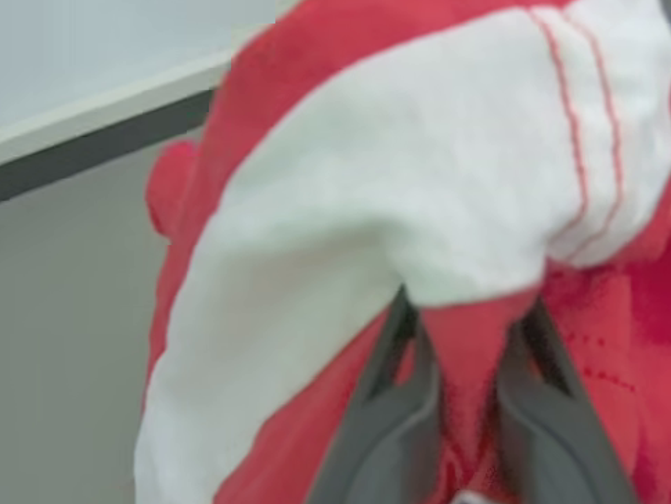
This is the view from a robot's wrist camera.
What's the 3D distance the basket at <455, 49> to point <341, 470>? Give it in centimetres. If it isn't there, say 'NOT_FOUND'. NOT_FOUND
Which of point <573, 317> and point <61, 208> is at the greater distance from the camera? Point <61, 208>
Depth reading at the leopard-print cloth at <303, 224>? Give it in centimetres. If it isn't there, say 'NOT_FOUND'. NOT_FOUND
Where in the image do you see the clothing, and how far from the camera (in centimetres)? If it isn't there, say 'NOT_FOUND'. <424, 172>, 8 cm
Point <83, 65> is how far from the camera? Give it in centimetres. 59 cm
